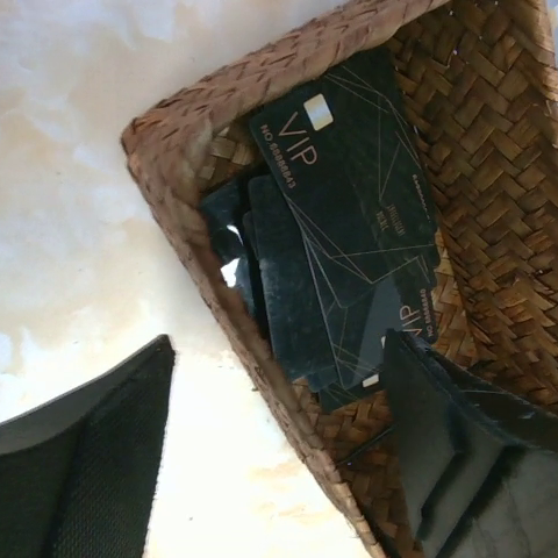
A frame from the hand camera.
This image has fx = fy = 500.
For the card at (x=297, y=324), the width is 0.8 in.
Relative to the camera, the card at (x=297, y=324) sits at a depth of 8.2 in.
